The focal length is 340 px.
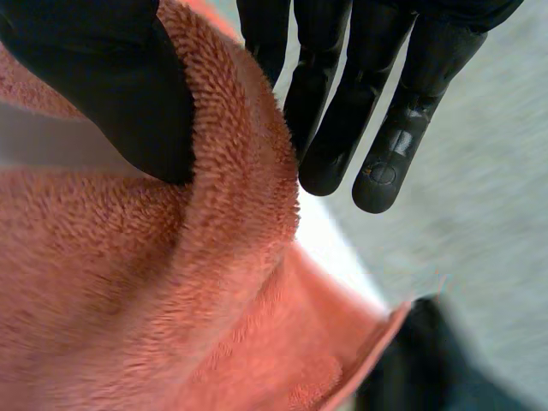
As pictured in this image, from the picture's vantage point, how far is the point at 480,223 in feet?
1.73

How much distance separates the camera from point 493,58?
1.615ft

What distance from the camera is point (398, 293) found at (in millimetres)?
599

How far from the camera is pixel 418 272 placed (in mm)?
579

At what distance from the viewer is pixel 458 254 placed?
1.793ft

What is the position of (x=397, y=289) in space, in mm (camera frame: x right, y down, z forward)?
(225, 155, 599)

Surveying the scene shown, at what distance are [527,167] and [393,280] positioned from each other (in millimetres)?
271

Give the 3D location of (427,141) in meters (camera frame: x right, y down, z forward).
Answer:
(0.255, -0.099, 0.546)

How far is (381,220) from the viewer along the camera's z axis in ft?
1.95

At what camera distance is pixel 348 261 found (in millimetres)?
585

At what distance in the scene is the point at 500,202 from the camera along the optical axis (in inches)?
20.12

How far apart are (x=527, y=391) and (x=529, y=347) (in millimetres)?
74

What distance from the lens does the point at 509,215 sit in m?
0.51

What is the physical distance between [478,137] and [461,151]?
2.9 cm

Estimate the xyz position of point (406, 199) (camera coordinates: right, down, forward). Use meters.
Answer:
(0.230, -0.006, 0.573)

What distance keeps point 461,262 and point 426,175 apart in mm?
152

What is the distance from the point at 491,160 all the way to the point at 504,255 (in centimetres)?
14.9

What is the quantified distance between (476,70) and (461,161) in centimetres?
13.7
